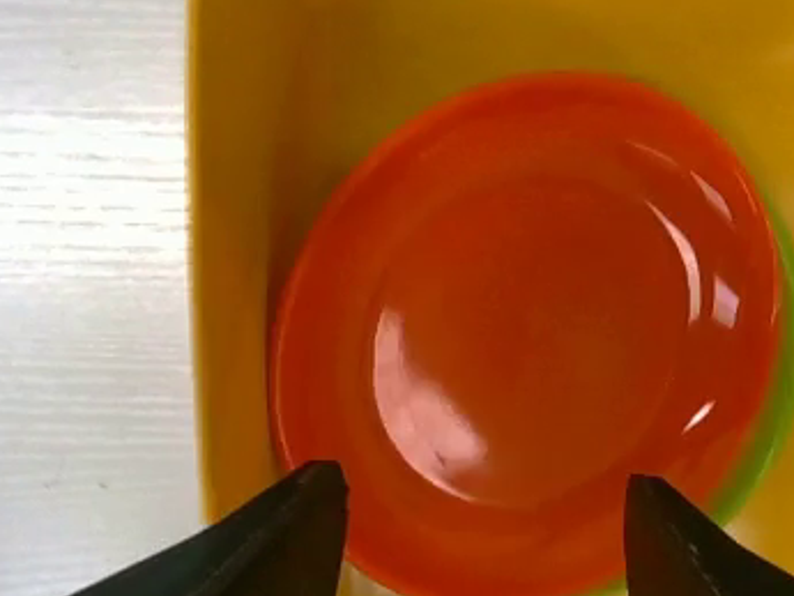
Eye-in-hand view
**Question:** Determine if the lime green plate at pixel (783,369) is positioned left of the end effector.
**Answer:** no

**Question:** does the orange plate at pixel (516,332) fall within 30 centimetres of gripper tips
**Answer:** yes

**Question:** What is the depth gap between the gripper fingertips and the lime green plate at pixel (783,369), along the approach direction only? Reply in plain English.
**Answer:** The forward distance from the fingertips along the tool axis to the lime green plate at pixel (783,369) is 109 millimetres.

